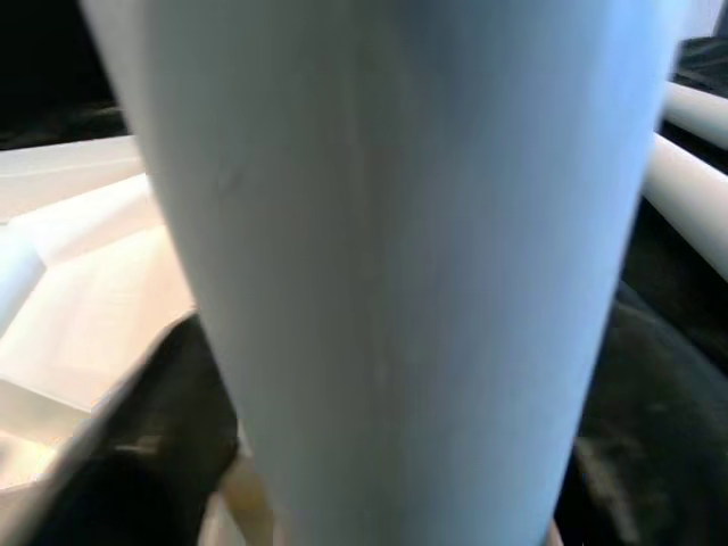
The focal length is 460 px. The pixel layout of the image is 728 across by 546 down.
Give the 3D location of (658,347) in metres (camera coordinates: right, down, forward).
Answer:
(0.039, 0.011, 0.060)

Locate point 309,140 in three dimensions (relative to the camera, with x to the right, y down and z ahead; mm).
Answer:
(-5, -12, 44)

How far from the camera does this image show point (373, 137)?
1.69 inches

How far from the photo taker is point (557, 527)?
0.200 ft

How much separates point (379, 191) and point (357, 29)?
14 millimetres

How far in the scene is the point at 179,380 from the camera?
0.208 ft

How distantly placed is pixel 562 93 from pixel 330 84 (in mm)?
23

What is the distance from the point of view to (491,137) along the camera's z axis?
1.71 inches

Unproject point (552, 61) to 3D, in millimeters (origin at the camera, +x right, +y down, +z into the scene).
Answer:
(18, -19, 43)

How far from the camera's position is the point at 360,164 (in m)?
0.04

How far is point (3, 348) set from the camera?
0.649 feet

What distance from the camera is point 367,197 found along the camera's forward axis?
4.5 centimetres

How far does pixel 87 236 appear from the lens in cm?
25.4

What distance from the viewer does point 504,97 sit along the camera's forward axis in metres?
0.04
